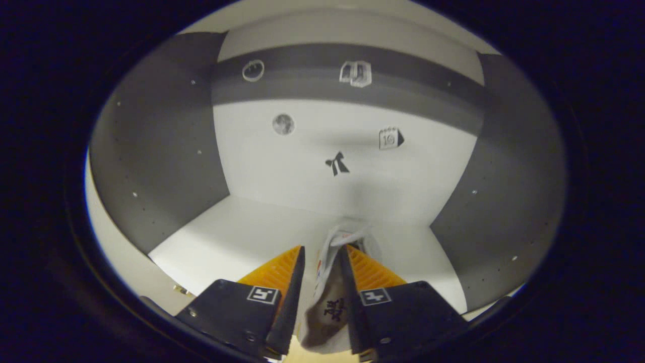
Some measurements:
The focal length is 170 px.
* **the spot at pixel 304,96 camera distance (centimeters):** 20
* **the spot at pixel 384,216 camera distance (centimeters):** 31
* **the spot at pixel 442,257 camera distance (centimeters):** 21
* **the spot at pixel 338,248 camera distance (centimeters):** 15
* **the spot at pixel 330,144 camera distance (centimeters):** 24
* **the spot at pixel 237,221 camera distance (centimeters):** 27
